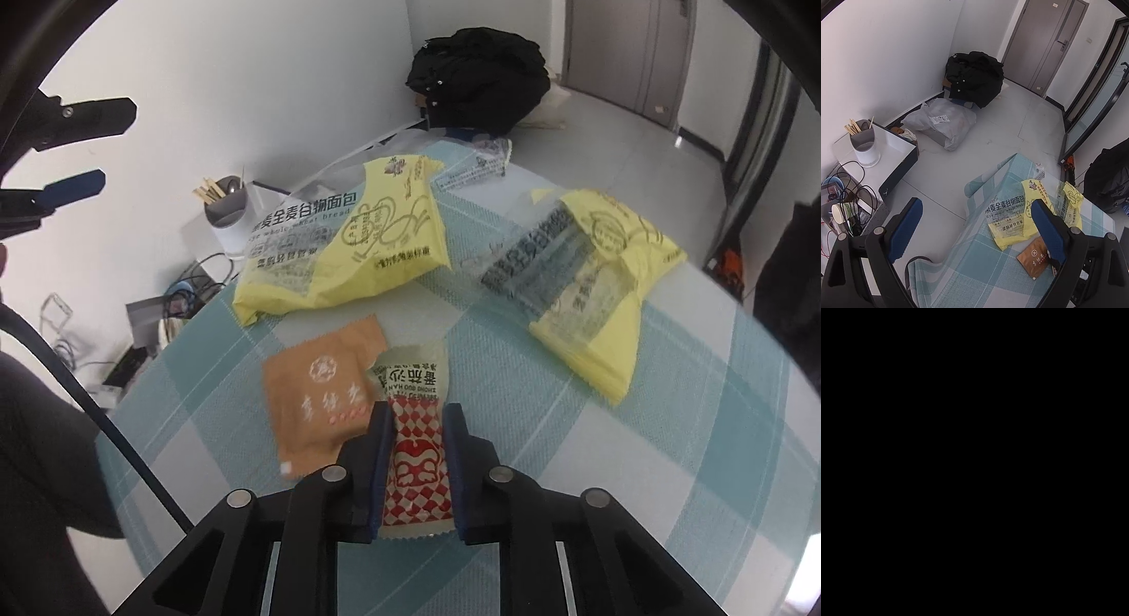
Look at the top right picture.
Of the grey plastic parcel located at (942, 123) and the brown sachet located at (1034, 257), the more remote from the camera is the grey plastic parcel.
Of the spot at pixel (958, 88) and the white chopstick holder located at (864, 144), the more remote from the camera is the spot at pixel (958, 88).
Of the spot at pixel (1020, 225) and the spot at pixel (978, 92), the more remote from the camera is the spot at pixel (978, 92).
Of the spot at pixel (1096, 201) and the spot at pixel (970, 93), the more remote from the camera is the spot at pixel (970, 93).
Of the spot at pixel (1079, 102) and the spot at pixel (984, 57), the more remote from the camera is the spot at pixel (1079, 102).
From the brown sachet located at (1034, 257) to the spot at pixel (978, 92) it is 924 mm.
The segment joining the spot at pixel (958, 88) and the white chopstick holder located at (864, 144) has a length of 643 mm.
